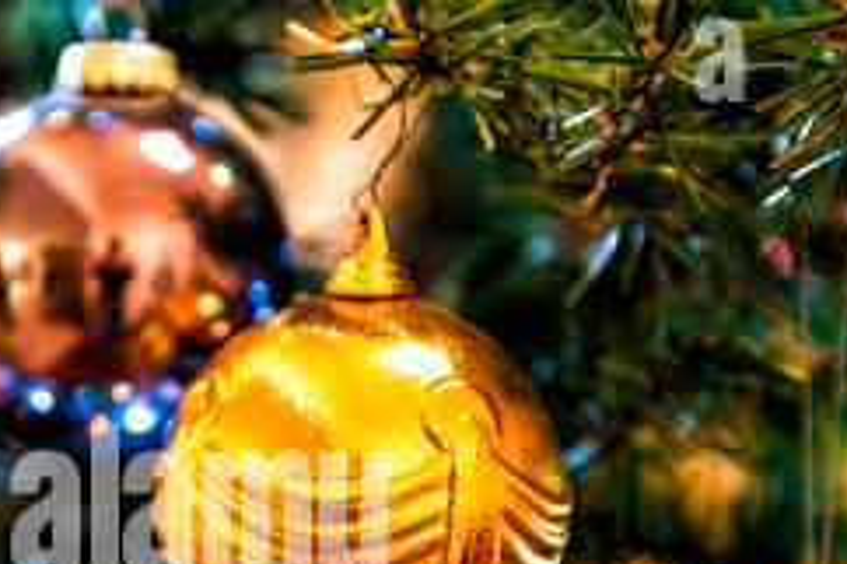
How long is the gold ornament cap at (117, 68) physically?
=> 1.9 cm
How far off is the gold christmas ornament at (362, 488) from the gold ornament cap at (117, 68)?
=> 9.0 cm
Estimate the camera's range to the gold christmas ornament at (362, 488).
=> 32.7 cm
